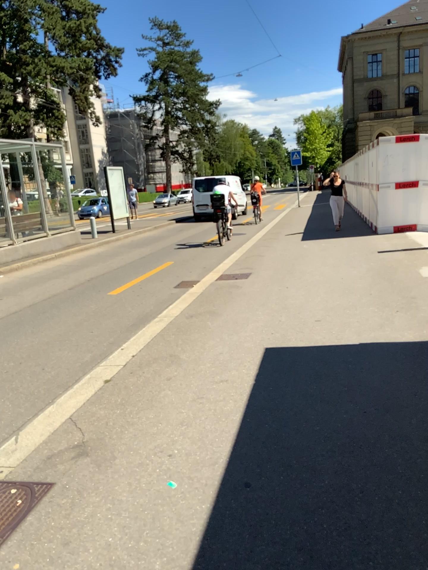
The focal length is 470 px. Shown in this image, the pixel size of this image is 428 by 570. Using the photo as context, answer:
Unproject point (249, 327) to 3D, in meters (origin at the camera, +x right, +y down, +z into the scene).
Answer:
(0.35, 0.44, 4.73)

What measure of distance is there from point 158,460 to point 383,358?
1991 millimetres

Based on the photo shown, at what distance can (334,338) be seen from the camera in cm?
421

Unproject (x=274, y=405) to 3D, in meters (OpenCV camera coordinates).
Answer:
(0.38, 0.78, 3.03)

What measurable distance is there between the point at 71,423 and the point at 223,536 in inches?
58.7

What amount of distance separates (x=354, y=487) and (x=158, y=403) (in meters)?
1.47

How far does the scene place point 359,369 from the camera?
346 centimetres

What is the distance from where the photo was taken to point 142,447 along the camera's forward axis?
268 centimetres

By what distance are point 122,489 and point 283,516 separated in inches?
31.5

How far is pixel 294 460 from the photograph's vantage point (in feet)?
7.92

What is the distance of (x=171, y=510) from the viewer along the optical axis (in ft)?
7.00

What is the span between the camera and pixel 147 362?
157 inches

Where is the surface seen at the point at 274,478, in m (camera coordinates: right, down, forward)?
(0.29, 0.95, 2.29)

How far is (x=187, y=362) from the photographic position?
3.91 metres

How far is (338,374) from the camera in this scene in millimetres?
3410

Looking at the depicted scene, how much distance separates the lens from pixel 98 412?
10.4 ft

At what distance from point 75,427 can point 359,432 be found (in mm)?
1733
